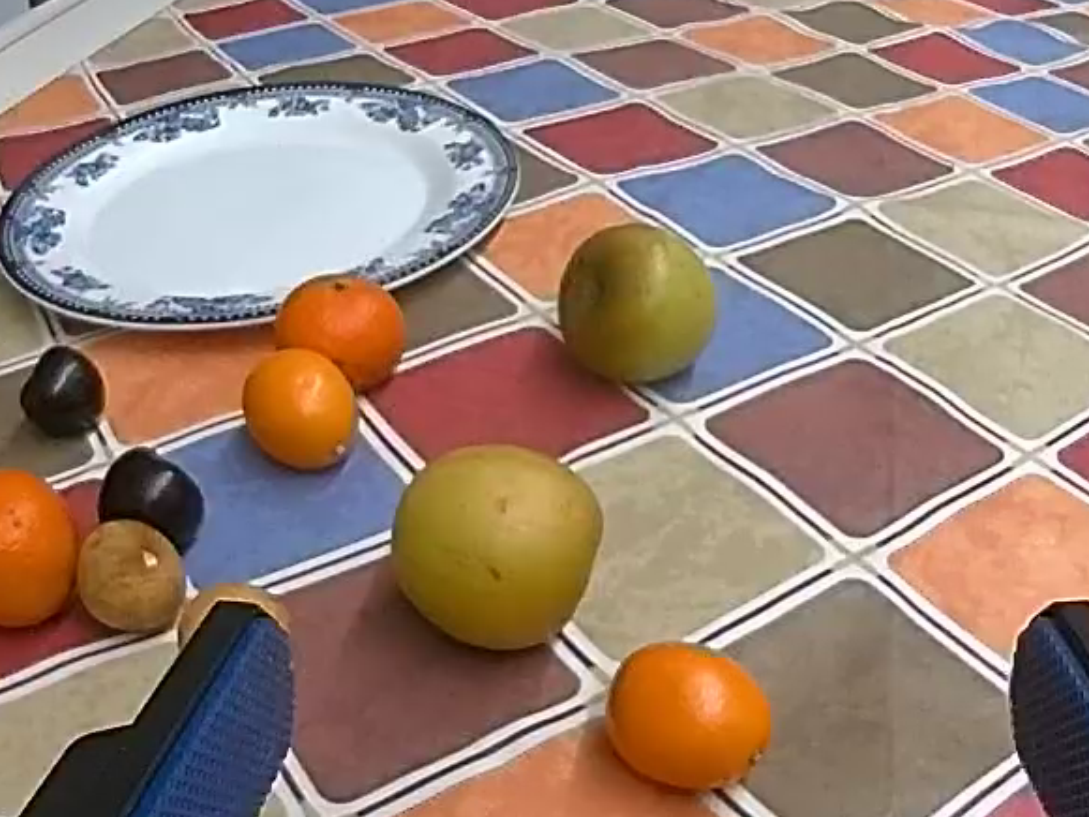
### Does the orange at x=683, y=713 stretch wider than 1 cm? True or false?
true

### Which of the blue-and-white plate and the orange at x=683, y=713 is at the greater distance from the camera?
Probably the blue-and-white plate.

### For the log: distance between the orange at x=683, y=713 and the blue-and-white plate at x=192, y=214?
Best guess: 32.0 cm.

